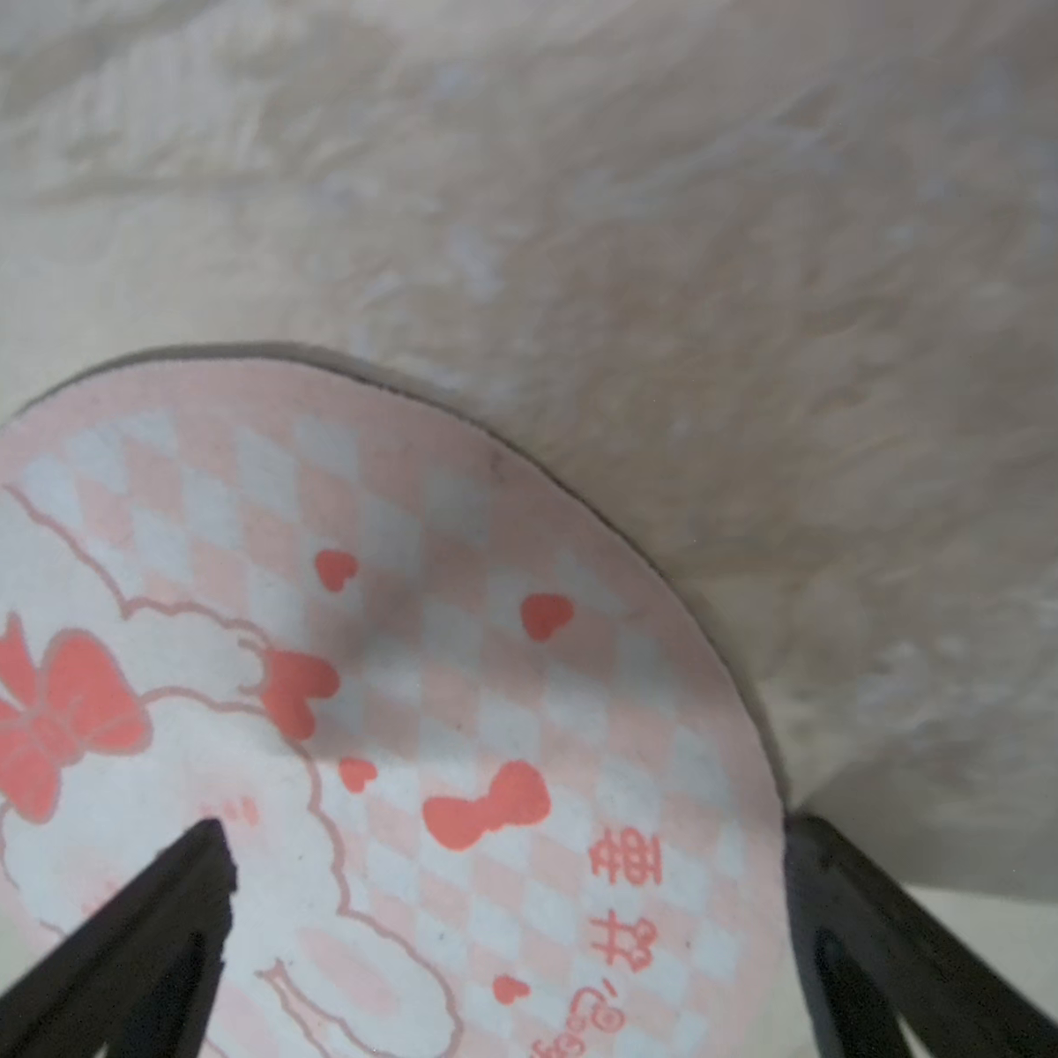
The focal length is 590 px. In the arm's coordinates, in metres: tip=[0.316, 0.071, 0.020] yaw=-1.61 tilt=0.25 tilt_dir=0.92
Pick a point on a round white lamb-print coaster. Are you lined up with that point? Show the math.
Round white lamb-print coaster: pixel (268, 607)
Going straight down, the gripper lands at: (520, 825)
Offset right in the picture ~ -0.043 m
Offset up in the picture ~ 0.034 m
Picture right, in the arm's axes = (cos(yaw), sin(yaw)) = (cos(-1.61), sin(-1.61)) = (-0.039, -0.999)
Picture up, in the arm's axes = (-sin(yaw), cos(yaw)) = (0.999, -0.039)
Move = offset right * picture right + offset up * picture up = -0.043 * (-0.039, -0.999) + 0.034 * (0.999, -0.039) = (0.036, 0.042) m
New position = tip + move = (0.316, 0.071) + (0.036, 0.042) = (0.352, 0.113) m
Length of the move = sqrt(0.036**2 + 0.042**2) = 0.055 m
Lined up (within 0.02 m)? 0.055 >= 0.02, so no
